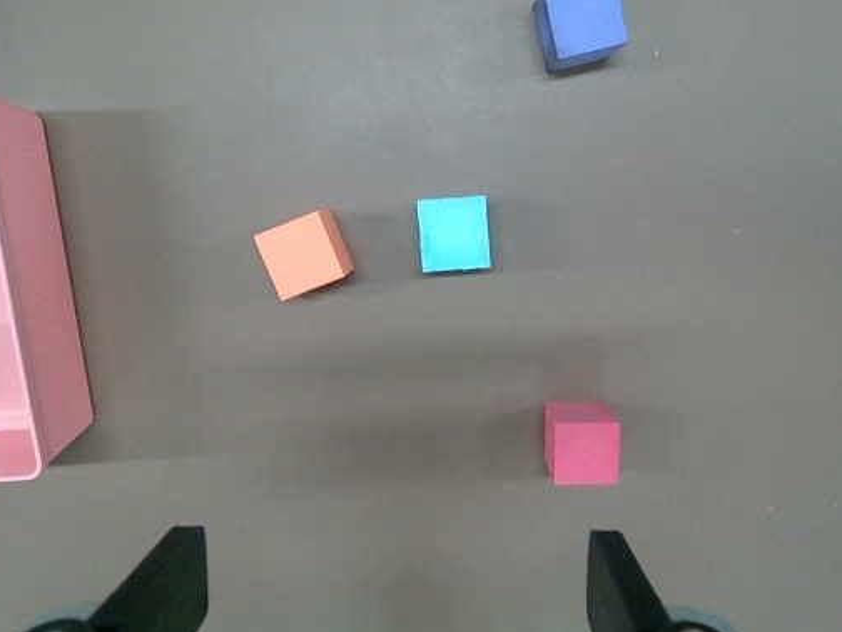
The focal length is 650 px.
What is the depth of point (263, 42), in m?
0.575
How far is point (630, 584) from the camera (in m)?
0.123
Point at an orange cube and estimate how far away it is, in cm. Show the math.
Position in the image: (304, 251)
Edges: (291, 222), (318, 287)
Size in pixels = √((318 - 291)² + (287 - 222)²) = 70 px
Real size ≈ 5.9 cm
Depth = focal length × real size / size in pixels = 650 × 5.9 / 70 = 54.8 cm
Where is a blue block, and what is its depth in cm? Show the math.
Position in the image: (453, 224)
Edges: (451, 197), (456, 269)
Size in pixels = √((456 - 451)² + (269 - 197)²) = 72 px
Real size ≈ 6.1 cm
Depth = focal length × real size / size in pixels = 650 × 6.1 / 72 = 55.1 cm
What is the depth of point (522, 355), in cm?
62.6
